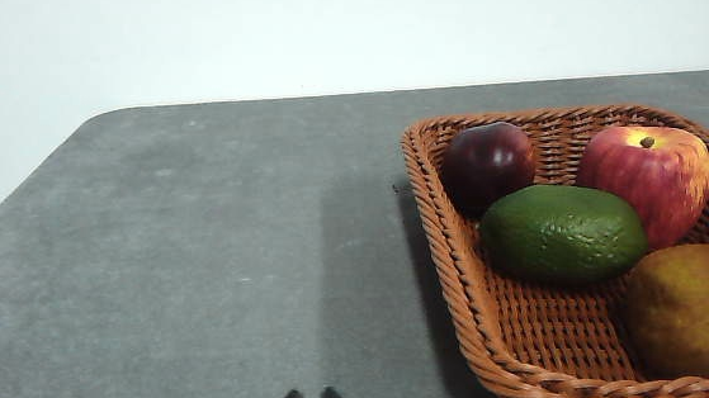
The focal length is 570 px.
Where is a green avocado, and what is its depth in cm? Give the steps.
Position in the image: (554, 235)
Edge pixels: (563, 185), (563, 283)
Apparent span = 283 - 185 = 98 px
True span ≈ 5.4 cm
Distance from the camera = focal length * true span / apparent span = 570 * 5.4 / 98 = 31.4 cm
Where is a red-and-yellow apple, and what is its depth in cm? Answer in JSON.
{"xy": [653, 166], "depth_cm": 31.4}
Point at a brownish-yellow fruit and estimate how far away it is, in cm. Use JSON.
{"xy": [667, 283], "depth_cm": 24.9}
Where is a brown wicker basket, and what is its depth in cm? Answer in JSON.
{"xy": [547, 346], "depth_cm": 28.4}
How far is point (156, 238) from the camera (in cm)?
42.7
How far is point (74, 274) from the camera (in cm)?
39.2
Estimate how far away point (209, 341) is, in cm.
32.4
